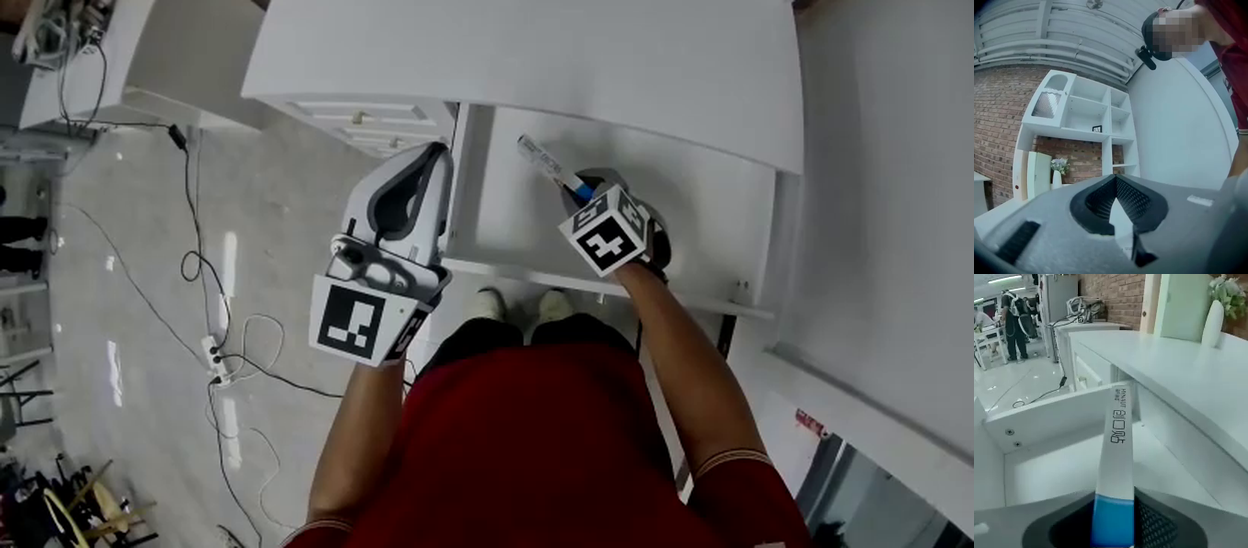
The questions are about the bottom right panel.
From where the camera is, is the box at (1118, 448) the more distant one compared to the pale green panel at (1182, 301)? nope
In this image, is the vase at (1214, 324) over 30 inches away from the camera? nope
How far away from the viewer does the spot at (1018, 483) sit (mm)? 179 millimeters
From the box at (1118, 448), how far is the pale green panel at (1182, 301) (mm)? 659 millimeters
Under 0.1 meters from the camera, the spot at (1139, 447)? nope
